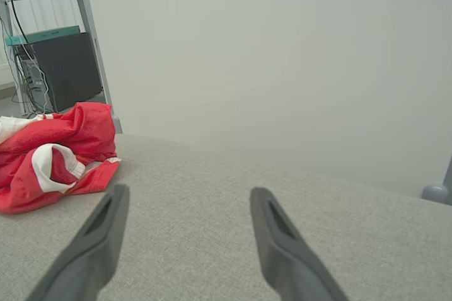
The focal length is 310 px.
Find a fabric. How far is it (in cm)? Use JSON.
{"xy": [47, 160], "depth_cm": 33.4}
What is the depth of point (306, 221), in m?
0.31
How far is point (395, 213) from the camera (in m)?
0.31
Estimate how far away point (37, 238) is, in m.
0.32
